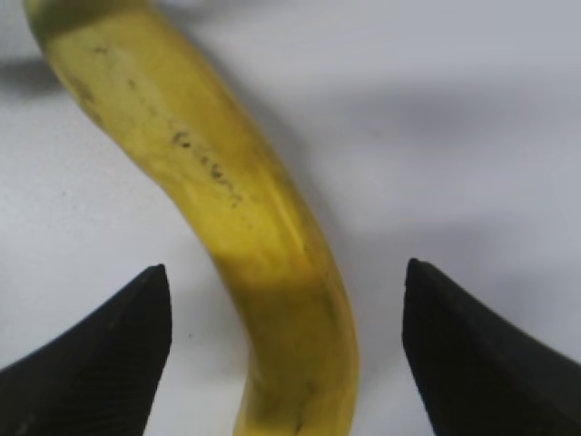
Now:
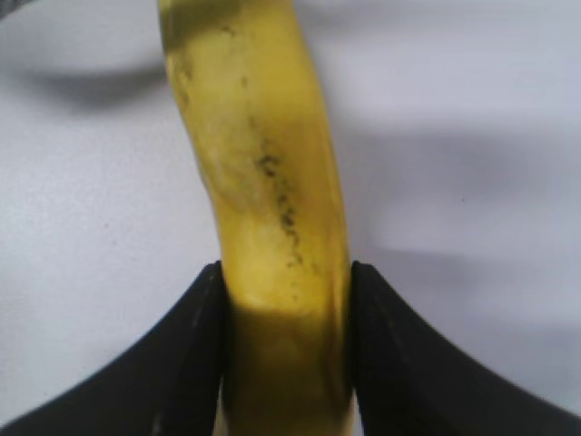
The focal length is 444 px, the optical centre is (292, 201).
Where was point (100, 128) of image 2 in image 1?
[52, 112]
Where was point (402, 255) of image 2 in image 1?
[335, 195]
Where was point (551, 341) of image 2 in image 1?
[470, 253]
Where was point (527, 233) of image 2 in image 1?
[441, 164]
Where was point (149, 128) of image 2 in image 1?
hidden
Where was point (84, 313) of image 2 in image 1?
[63, 275]
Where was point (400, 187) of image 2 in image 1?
[327, 136]
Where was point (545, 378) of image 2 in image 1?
[468, 285]
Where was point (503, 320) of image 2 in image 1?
[427, 240]
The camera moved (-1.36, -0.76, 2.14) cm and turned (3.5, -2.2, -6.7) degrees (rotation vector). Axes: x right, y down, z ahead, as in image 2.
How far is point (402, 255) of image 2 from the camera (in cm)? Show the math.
In image 1: (335, 195)
Lens distortion: small
Corrected for the turn = (335, 195) rotated by (-3.5, 2.2, 6.7) degrees = (351, 228)
Parallax in x = 351 - 402 = -51 px
Pixels from centre = 351 - 292 = 59 px
Depth = (focal length * move right - pixels from centre * move ahead) / parallax = (444 * (-1.36) - 59 * 2.14) / (-51) = (-603.84 - 126.26) / (-51) = -730.1 / (-51) = 14.3 cm
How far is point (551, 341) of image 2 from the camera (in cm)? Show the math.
In image 1: (470, 253)
Lens distortion: small
Corrected for the turn = (470, 253) rotated by (-3.5, 2.2, 6.7) degrees = (483, 304)
Parallax in x = 483 - 551 = -68 px
Pixels from centre = 483 - 292 = 191 px
Depth = (focal length * move right - pixels from centre * move ahead) / parallax = (444 * (-1.36) - 191 * 2.14) / (-68) = (-603.84 - 408.74) / (-68) = -1012.58 / (-68) = 14.9 cm
